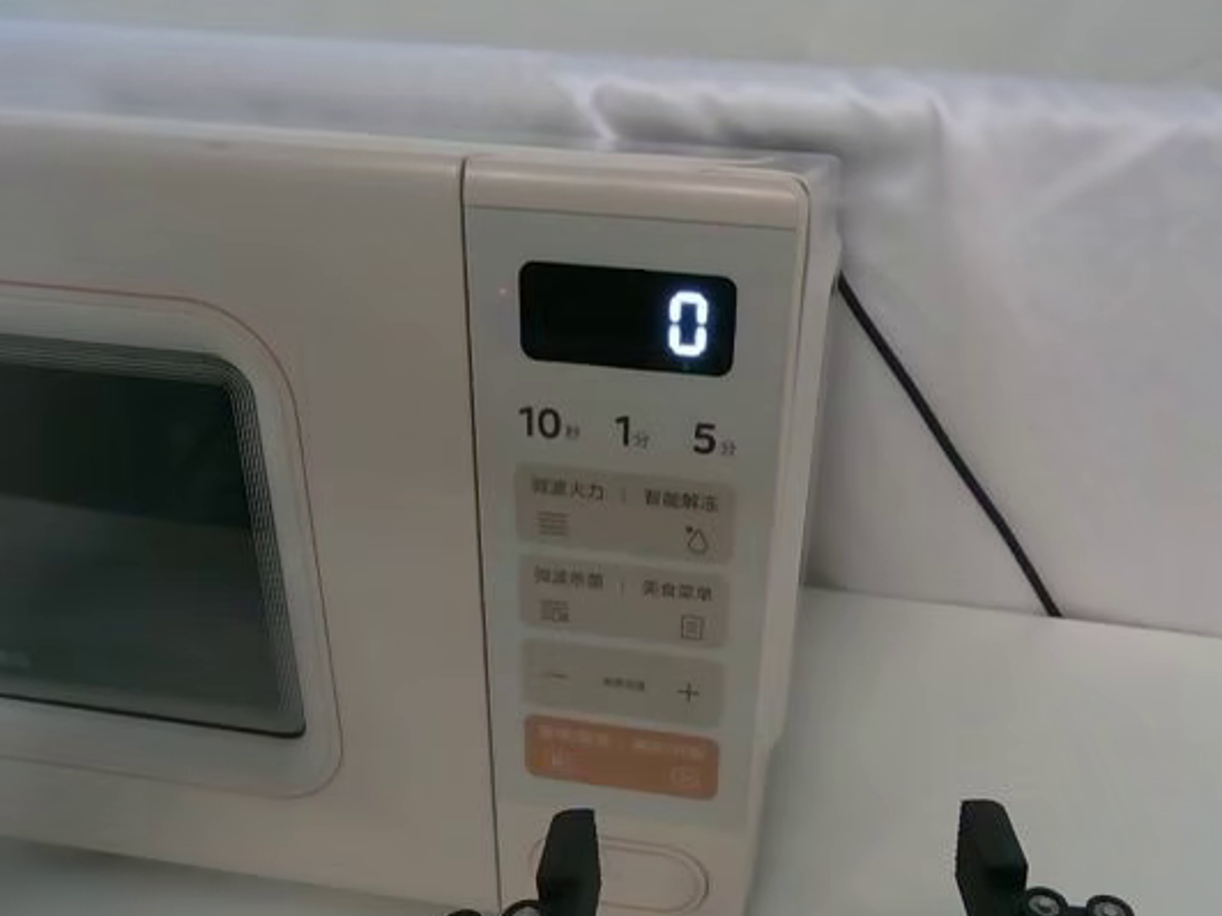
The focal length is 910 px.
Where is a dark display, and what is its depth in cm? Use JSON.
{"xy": [585, 314], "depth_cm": 22.3}
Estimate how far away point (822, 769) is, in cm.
42.0
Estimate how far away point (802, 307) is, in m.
0.222
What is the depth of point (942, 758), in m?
0.435
